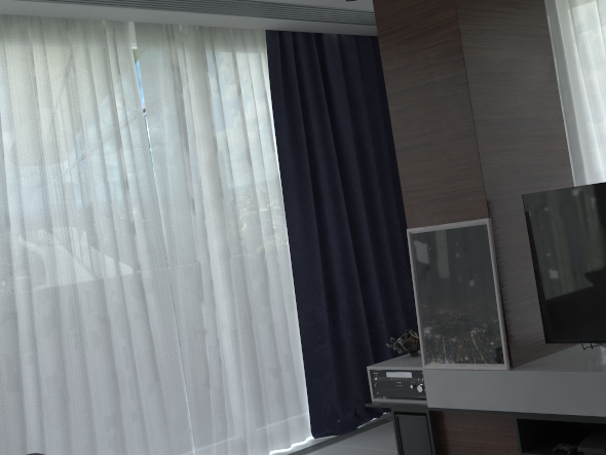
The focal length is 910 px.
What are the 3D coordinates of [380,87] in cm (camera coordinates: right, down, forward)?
(55, -99, 641)

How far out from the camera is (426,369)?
4553mm

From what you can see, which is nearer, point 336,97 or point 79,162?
point 79,162

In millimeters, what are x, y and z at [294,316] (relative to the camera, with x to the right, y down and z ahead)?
(-55, 551, 5633)

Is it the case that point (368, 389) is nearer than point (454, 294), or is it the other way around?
point (454, 294)

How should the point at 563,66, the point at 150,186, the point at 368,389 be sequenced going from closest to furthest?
the point at 150,186
the point at 563,66
the point at 368,389

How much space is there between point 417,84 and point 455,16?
1.26 feet

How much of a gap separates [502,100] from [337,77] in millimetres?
1830

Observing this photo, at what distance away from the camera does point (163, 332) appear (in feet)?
16.2

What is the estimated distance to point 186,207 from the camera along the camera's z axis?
201 inches

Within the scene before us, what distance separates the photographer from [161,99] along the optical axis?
5.13 m

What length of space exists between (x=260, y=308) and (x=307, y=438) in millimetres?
900

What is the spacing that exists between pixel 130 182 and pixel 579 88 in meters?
2.72

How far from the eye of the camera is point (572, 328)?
13.6 feet

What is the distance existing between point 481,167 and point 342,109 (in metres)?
1.94

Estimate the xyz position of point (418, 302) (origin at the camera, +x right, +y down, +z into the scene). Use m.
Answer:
(0.58, 0.37, 4.56)

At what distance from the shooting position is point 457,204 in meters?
4.36

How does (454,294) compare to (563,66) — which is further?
(563,66)

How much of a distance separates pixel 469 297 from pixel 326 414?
67.7 inches

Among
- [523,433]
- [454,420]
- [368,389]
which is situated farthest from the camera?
[368,389]

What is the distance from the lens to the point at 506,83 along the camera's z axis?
4.46 m

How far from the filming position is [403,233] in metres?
6.40

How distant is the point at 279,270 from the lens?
5562 millimetres
